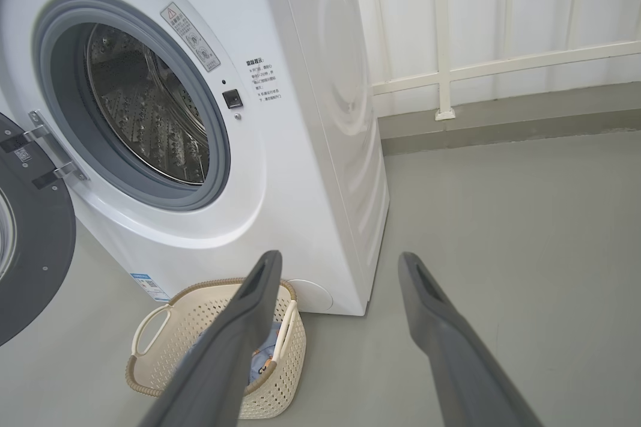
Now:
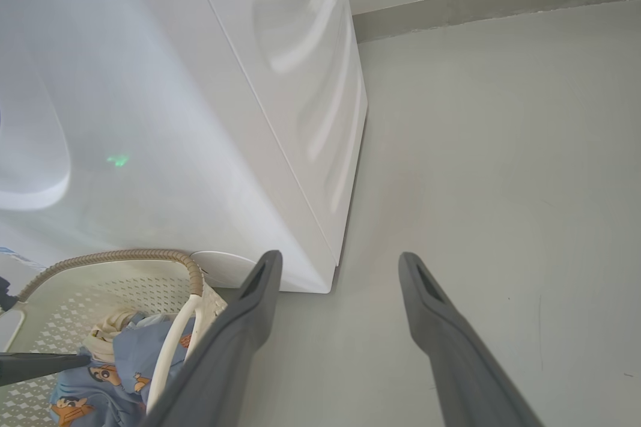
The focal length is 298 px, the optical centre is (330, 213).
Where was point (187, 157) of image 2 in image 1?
[313, 226]
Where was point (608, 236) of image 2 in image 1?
[540, 290]
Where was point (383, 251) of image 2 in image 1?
[398, 295]
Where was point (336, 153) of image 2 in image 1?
[371, 230]
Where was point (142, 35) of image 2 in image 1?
[318, 184]
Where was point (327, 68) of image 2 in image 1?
[369, 183]
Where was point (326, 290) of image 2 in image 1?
[362, 313]
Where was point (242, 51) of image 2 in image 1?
[341, 184]
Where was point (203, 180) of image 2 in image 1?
[316, 237]
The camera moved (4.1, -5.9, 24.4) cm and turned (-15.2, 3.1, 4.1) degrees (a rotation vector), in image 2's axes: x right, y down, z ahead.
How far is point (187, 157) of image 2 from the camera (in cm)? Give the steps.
In image 1: (313, 226)
Lens distortion: small
With the camera's turn undone = (313, 226) rotated by (15.2, -3.1, -4.1) degrees = (294, 148)
Shift in x = 294 - 187 = 107 px
Pixels from centre = 294 - 330 = -36 px
Depth = (focal length * move right - pixels from centre * move ahead) / shift = (298 * 4.1 - (-36) * 24.4) / 107 = (1221.8 - (-878.4)) / 107 = 2100.2 / 107 = 19.6 cm
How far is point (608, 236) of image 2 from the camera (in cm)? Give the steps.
In image 1: (540, 290)
Lens distortion: too large to triangulate
Depth by eye: about 33.1 cm
